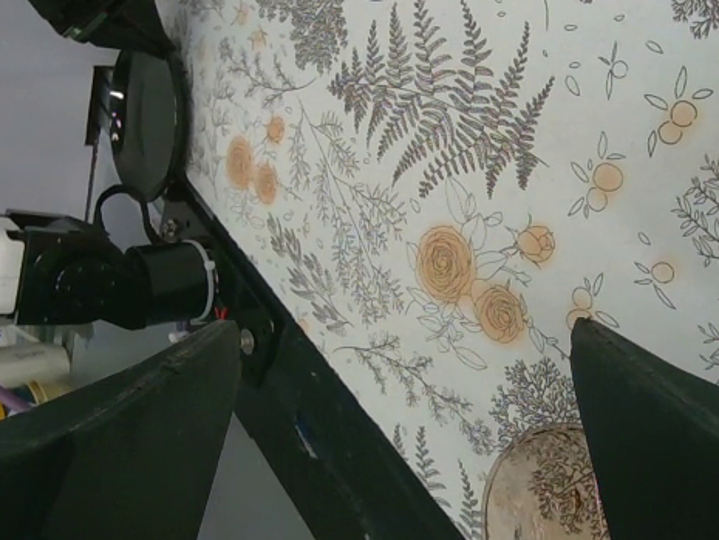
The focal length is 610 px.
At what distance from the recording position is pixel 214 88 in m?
0.48

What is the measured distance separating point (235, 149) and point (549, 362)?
0.969 feet

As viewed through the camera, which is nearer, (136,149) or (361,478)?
(361,478)

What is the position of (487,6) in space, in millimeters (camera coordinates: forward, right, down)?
(270, 59, -120)

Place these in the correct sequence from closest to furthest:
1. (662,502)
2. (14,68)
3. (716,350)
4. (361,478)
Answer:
(662,502)
(716,350)
(361,478)
(14,68)

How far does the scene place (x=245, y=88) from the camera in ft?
1.45

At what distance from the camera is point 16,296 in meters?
0.39

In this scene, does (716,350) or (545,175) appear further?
(545,175)

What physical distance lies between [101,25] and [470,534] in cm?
40.8

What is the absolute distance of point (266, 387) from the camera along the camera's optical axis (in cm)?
46.1

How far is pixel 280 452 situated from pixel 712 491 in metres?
0.40

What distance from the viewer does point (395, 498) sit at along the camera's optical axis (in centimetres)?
35.6

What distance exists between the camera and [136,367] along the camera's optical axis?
114 mm

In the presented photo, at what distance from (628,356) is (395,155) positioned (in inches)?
9.15

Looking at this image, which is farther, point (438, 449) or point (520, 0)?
point (438, 449)

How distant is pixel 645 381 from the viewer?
0.10 metres

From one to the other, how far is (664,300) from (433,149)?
0.444ft

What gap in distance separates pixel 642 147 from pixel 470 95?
0.297ft

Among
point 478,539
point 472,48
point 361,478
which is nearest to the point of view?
point 472,48

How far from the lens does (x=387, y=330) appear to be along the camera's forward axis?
346 mm

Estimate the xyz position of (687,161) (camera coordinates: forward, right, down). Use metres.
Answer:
(0.209, 0.118, -0.039)

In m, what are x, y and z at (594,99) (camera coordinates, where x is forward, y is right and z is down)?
(0.234, 0.094, -0.068)

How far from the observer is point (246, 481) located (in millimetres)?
500
